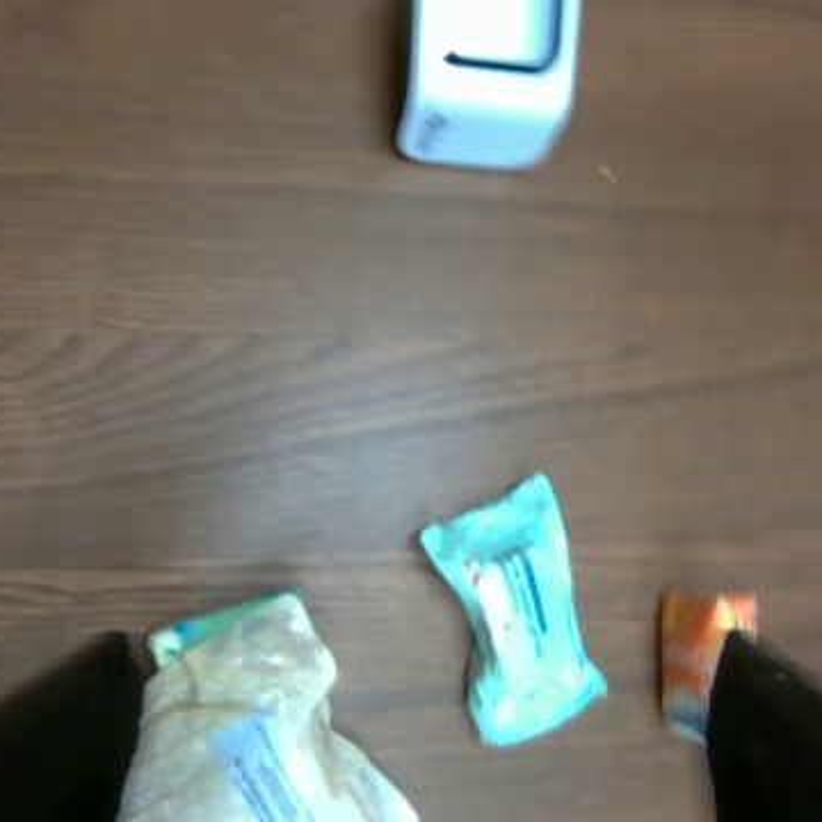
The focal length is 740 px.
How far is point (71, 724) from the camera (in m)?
0.075
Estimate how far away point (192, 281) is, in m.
0.408
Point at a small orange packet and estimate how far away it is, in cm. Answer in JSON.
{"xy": [699, 617], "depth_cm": 40.1}
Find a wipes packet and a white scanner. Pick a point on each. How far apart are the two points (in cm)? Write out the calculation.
Wipes packet: pixel (496, 549), depth ≈ 39.0 cm
White scanner: pixel (492, 60), depth ≈ 39.4 cm
Gap across the image ≈ 25.9 cm
Depth gap = 39.4 - 39.0 = 0.4 cm
Straight-line distance = sqrt(gap across the image^2 + depth gap^2) = sqrt(25.9^2 + 0.4^2) = 25.9 cm
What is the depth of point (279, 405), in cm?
40.7
